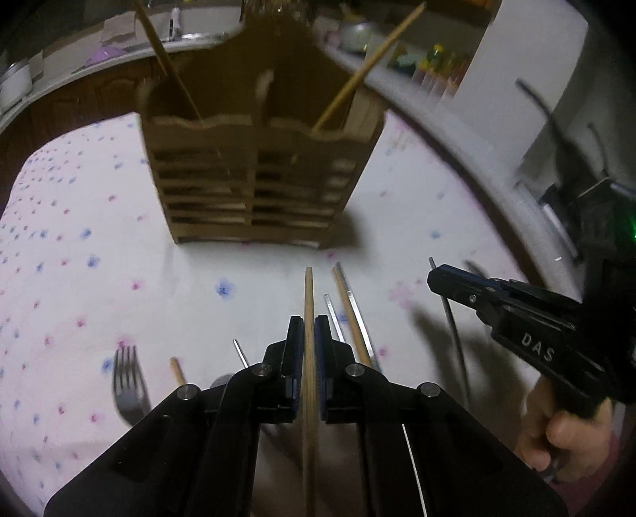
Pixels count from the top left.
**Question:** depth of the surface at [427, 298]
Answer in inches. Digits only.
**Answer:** 8.7

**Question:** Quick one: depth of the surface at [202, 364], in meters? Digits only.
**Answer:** 0.148

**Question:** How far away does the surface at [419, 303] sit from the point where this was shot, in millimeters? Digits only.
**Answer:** 215

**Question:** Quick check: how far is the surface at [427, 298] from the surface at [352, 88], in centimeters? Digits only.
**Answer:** 20.0

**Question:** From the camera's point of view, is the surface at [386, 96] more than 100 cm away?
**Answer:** no

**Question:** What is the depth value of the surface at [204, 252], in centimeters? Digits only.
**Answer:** 19.5

